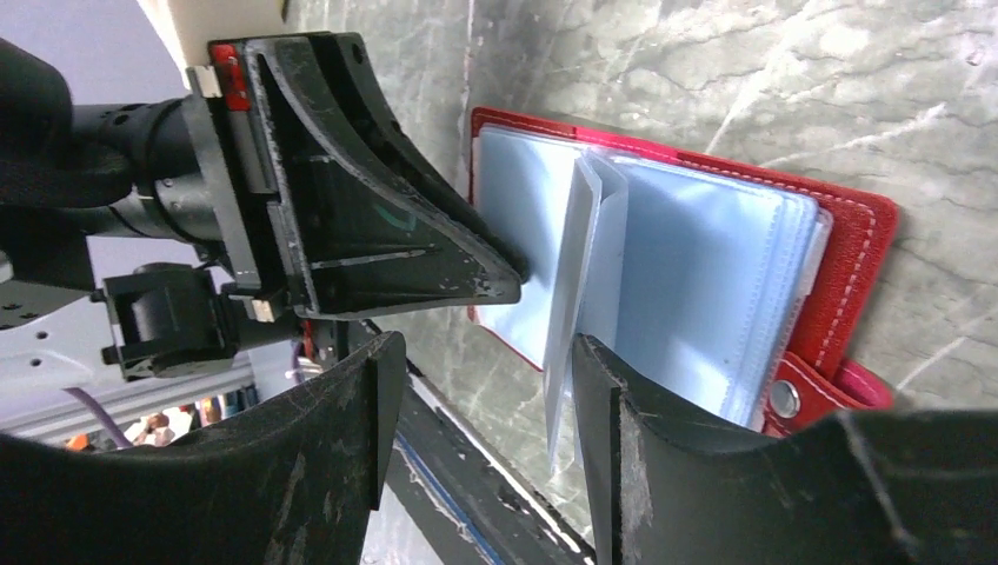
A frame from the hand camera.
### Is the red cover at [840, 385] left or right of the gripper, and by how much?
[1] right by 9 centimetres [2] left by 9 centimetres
[1] right by 9 centimetres

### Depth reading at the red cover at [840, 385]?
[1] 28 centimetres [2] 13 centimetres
[2] 13 centimetres

